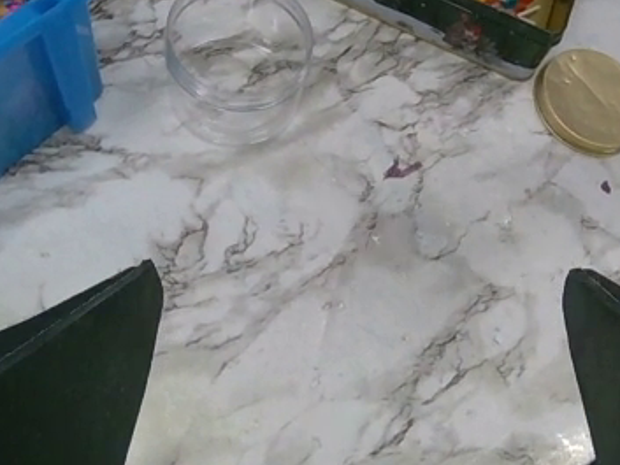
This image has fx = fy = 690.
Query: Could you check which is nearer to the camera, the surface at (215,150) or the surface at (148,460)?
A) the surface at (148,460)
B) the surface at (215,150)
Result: A
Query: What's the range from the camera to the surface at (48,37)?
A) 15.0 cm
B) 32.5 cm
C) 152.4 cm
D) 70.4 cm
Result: B
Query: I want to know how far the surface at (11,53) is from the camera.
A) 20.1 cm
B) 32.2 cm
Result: B
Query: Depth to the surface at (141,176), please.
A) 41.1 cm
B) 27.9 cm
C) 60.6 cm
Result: A
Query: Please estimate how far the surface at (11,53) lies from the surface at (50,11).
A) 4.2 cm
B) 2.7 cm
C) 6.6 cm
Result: B
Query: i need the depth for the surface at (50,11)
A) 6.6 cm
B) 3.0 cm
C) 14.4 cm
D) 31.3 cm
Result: D
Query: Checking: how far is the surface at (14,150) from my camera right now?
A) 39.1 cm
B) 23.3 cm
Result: A
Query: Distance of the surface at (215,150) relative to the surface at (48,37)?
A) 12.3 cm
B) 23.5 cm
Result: A
